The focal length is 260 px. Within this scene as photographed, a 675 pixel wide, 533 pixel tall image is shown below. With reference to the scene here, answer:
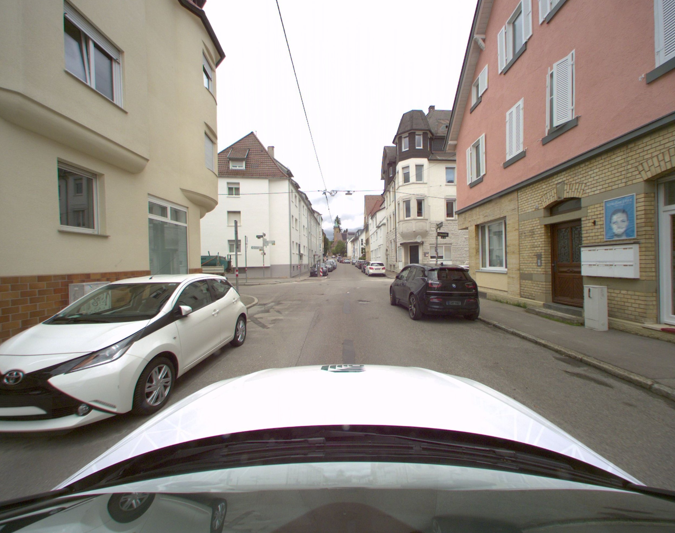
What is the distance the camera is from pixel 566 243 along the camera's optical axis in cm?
704

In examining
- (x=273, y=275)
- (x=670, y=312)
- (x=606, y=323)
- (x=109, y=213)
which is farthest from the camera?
(x=273, y=275)

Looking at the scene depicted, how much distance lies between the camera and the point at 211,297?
430cm

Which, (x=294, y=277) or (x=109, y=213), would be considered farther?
(x=294, y=277)

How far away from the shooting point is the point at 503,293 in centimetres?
958

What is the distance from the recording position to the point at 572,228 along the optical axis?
6856mm

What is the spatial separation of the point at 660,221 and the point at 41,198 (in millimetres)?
13082

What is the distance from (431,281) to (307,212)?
34289 millimetres

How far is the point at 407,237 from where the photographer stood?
2524 centimetres

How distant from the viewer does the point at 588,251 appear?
19.9 ft

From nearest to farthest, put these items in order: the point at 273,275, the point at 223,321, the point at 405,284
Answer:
1. the point at 223,321
2. the point at 405,284
3. the point at 273,275

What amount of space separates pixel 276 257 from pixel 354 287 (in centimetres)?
1249

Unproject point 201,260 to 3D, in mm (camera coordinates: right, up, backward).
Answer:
(-5355, 225, -10378)

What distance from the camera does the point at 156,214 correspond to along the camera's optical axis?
8577mm

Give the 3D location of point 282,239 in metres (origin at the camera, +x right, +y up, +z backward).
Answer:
(-5.58, 2.71, -26.50)

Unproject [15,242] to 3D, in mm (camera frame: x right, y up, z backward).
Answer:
(-5531, 400, -4547)

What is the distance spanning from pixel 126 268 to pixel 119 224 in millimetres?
1116

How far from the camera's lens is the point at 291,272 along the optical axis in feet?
87.8

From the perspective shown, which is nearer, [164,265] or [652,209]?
[652,209]

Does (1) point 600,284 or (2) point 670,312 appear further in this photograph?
(1) point 600,284

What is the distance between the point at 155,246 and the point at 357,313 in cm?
677

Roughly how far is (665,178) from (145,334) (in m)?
8.64

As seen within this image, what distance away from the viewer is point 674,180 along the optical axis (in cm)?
548
